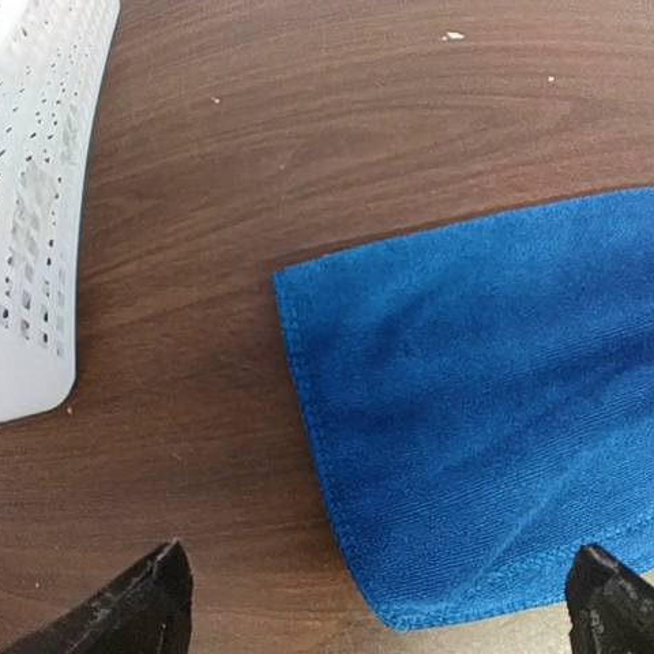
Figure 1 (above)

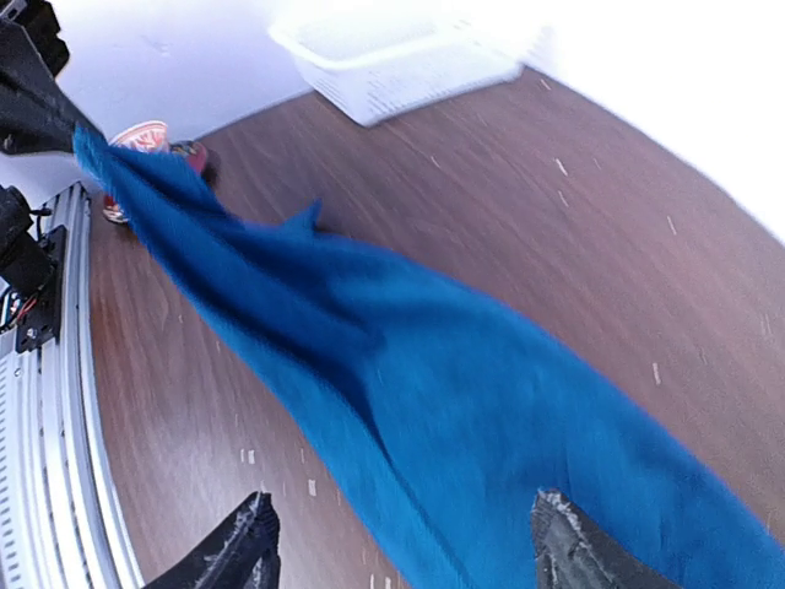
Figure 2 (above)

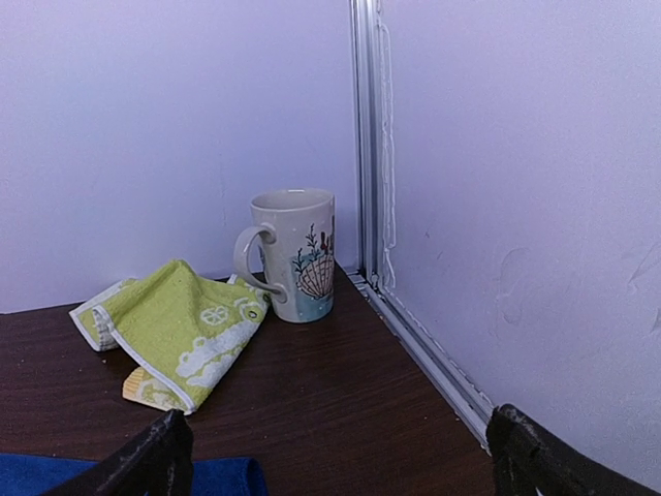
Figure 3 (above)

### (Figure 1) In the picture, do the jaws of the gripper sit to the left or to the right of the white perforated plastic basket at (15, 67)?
Right.

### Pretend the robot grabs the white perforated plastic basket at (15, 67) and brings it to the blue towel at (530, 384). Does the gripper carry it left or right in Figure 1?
Right.

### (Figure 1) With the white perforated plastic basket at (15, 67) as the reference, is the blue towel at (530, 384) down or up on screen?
Down.

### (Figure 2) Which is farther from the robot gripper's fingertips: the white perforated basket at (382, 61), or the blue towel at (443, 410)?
The white perforated basket.

